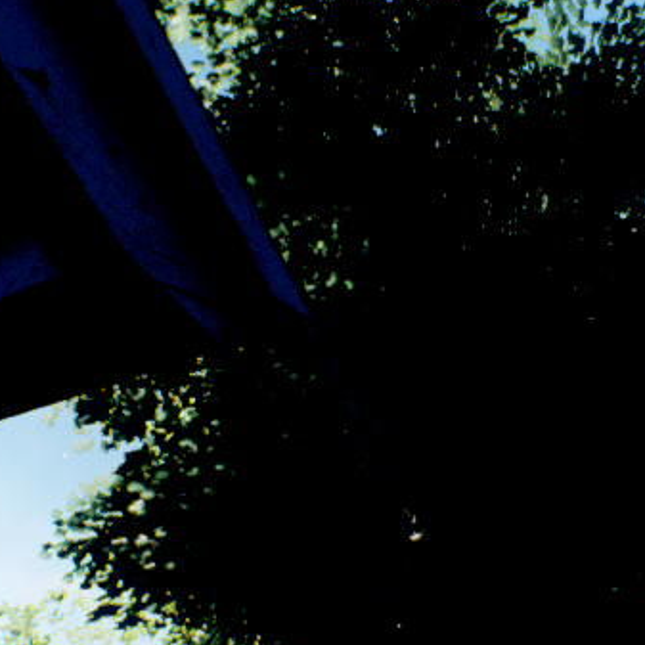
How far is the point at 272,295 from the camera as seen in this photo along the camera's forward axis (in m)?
0.95

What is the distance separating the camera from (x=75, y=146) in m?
0.81

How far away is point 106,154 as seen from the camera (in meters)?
0.85

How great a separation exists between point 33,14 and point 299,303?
0.49 metres

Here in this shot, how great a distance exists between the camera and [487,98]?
769 inches

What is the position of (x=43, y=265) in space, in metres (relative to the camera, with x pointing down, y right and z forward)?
(-0.07, -0.36, 0.91)

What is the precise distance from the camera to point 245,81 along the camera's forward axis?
41.3 ft

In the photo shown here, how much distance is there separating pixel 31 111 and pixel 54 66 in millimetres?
88

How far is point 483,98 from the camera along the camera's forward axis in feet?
63.8

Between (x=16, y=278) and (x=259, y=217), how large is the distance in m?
0.34

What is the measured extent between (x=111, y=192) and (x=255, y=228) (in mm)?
202

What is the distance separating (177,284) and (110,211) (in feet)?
0.42

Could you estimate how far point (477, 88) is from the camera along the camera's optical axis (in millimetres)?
19491

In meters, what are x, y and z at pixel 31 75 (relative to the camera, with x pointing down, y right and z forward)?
(-0.28, -0.32, 0.78)

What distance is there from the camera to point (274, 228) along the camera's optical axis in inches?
378

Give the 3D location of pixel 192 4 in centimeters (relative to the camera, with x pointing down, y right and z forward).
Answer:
(-606, -233, 1277)

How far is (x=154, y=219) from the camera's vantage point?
0.90m
